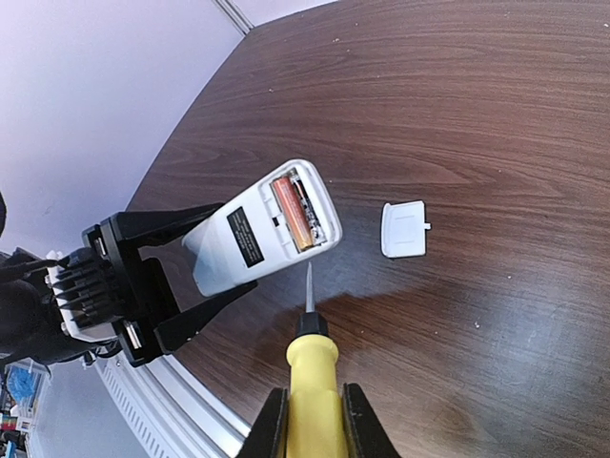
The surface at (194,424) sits 0.279 m from the camera.
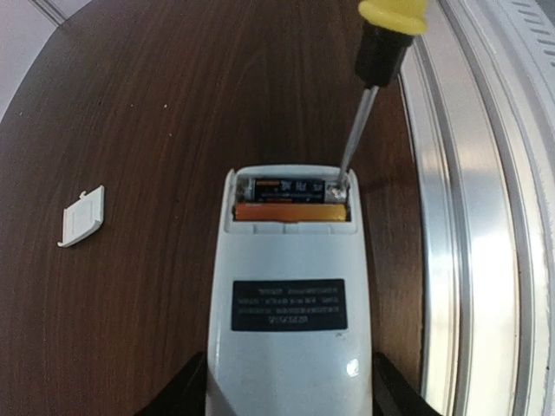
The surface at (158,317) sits 0.136 m from the camera.
